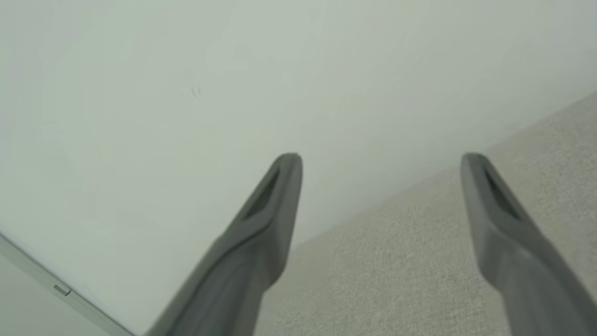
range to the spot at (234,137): 0.727m
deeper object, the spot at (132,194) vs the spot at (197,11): the spot at (132,194)
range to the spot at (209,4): 0.618m
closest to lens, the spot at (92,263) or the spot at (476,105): the spot at (476,105)
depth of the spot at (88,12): 0.683m
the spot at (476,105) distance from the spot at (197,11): 0.447m
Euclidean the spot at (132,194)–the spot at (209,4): 0.427m
